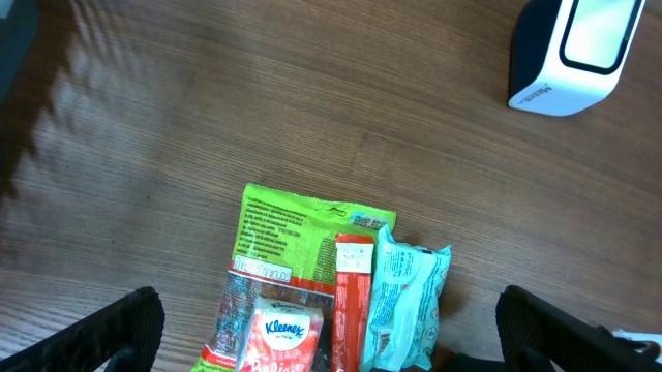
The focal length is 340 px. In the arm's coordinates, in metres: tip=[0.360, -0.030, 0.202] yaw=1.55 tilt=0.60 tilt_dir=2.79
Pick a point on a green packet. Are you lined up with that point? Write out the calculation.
Green packet: pixel (291, 222)
Going straight down, the gripper lands at: (281, 251)
Gap right in the picture ≈ 0.008 m
Gap up in the picture ≈ 0.024 m
Picture right, in the arm's axes = (cos(yaw), sin(yaw)) = (cos(1.55), sin(1.55)) = (0.021, 1.000)
Picture up, in the arm's axes = (-sin(yaw), cos(yaw)) = (-1.000, 0.021)
Move = gap right * picture right + gap up * picture up = 0.008 * (0.021, 1.000) + 0.024 * (-1.000, 0.021) = (-0.024, 0.009) m
Goal = tip + move = (0.360, -0.030) + (-0.024, 0.009) = (0.336, -0.021) m
Length of the move = sqrt((-0.024)^2 + 0.009^2) = 0.026 m
Lined up (within 0.02 m)? 0.026 >= 0.02, so no
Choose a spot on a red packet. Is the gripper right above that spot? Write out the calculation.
Red packet: pixel (355, 246)
Going straight down, the gripper lands at: (281, 251)
Gap right in the picture ≈ 0.063 m
Gap up in the picture ≈ 0.004 m
Picture right, in the arm's axes = (cos(yaw), sin(yaw)) = (cos(1.55), sin(1.55)) = (0.021, 1.000)
Picture up, in the arm's axes = (-sin(yaw), cos(yaw)) = (-1.000, 0.021)
Move = gap right * picture right + gap up * picture up = 0.063 * (0.021, 1.000) + 0.004 * (-1.000, 0.021) = (-0.003, 0.063) m
Goal = tip + move = (0.360, -0.030) + (-0.003, 0.063) = (0.357, 0.033) m
Length of the move = sqrt((-0.003)^2 + 0.063^2) = 0.063 m
Lined up (within 0.02 m)? 0.063 >= 0.02, so no
